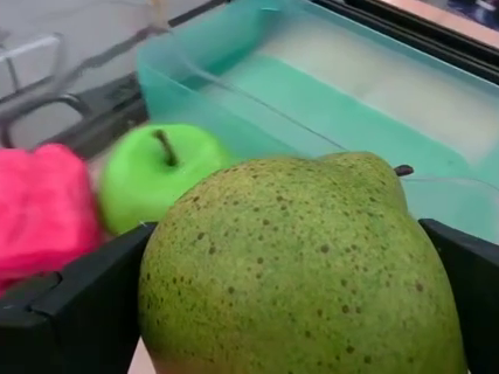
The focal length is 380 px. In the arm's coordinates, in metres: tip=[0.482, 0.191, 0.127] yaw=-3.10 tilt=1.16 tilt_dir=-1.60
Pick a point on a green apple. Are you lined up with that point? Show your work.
Green apple: at (156, 175)
Where the gripper would land if lowered straight down: (286, 233)
Error right in the image ≈ -0.049 m
Error up in the image ≈ 0.059 m
Image right, in the arm's axes = (cos(yaw), sin(yaw)) = (cos(-3.10), sin(-3.10)) = (-0.999, -0.042)
Image up, in the arm's axes = (-sin(yaw), cos(yaw)) = (0.042, -0.999)
Move = error right · image right + error up · image up = -0.049 · (-0.999, -0.042) + 0.059 · (0.042, -0.999) = (0.051, -0.057) m
New position = tip + move = (0.482, 0.191) + (0.051, -0.057) = (0.533, 0.134) m
Distance to move = √(0.051² + (-0.057)²) = 0.076 m
Lined up (within 0.02 m)? 0.076 ≥ 0.02, so no
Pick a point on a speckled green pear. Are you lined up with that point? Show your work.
Speckled green pear: at (303, 268)
Where the gripper would land if lowered straight down: (286, 233)
Error right in the image ≈ -0.005 m (as if seen from straight overhead; perspective puts the point's pixel right of the landing spot)
Error up in the image ≈ -0.030 m
Image right, in the arm's axes = (cos(yaw), sin(yaw)) = (cos(-3.10), sin(-3.10)) = (-0.999, -0.042)
Image up, in the arm's axes = (-sin(yaw), cos(yaw)) = (0.042, -0.999)
Move = error right · image right + error up · image up = -0.005 · (-0.999, -0.042) + (-0.030) · (0.042, -0.999) = (0.004, 0.030) m
New position = tip + move = (0.482, 0.191) + (0.004, 0.030) = (0.486, 0.221) m
Distance to move = √(0.004² + 0.030²) = 0.030 m
Lined up (within 0.02 m)? 0.030 ≥ 0.02, so no
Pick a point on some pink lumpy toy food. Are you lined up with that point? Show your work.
Pink lumpy toy food: at (15, 213)
Where the gripper would land if lowered straight down: (286, 233)
Error right in the image ≈ -0.104 m
Error up in the image ≈ 0.035 m
Image right, in the arm's axes = (cos(yaw), sin(yaw)) = (cos(-3.10), sin(-3.10)) = (-0.999, -0.042)
Image up, in the arm's axes = (-sin(yaw), cos(yaw)) = (0.042, -0.999)
Move = error right · image right + error up · image up = -0.104 · (-0.999, -0.042) + 0.035 · (0.042, -0.999) = (0.105, -0.031) m
New position = tip + move = (0.482, 0.191) + (0.105, -0.031) = (0.587, 0.160) m
Distance to move = √(0.105² + (-0.031)²) = 0.109 m
Lined up (within 0.02 m)? 0.109 ≥ 0.02, so no
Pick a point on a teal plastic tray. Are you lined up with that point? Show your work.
Teal plastic tray: at (342, 82)
Where the gripper would land if lowered straight down: (286, 233)
Error right in the image ≈ 0.090 m
Error up in the image ≈ 0.247 m
Image right, in the arm's axes = (cos(yaw), sin(yaw)) = (cos(-3.10), sin(-3.10)) = (-0.999, -0.042)
Image up, in the arm's axes = (-sin(yaw), cos(yaw)) = (0.042, -0.999)
Move = error right · image right + error up · image up = 0.090 · (-0.999, -0.042) + 0.247 · (0.042, -0.999) = (-0.080, -0.251) m
New position = tip + move = (0.482, 0.191) + (-0.080, -0.251) = (0.402, -0.060) m
Distance to move = √((-0.080)² + (-0.251)²) = 0.263 m
Lined up (within 0.02 m)? 0.263 ≥ 0.02, so no
